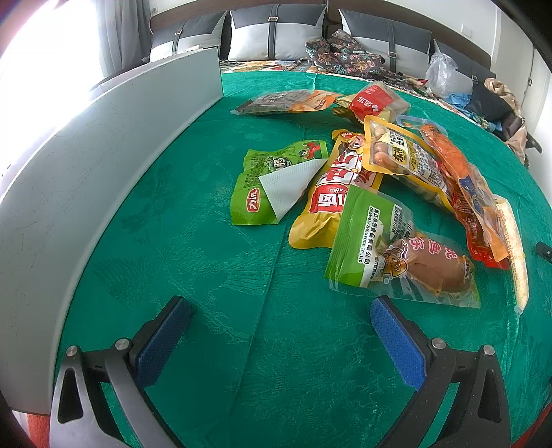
Q: How far off is the point at 269,169 from whoever took this picture?
A: 155 millimetres.
Q: Which object, the point at 209,150 or the point at 124,92, has more distance to the camera?
A: The point at 209,150.
Q: Which one's further back, the point at 268,383 or the point at 237,152?
A: The point at 237,152.
Q: For the log: distance between the point at 225,134 and the point at 209,150?
A: 35 millimetres.
Q: Which has the lower depth value, the point at 225,134 or the point at 274,205?
A: The point at 274,205.
Q: Quick check: how far is the point at 237,152 from the point at 268,383?
A: 192 millimetres.
Q: What is the true 3D distance from the point at 124,92 to the point at 274,205?
A: 173 millimetres.
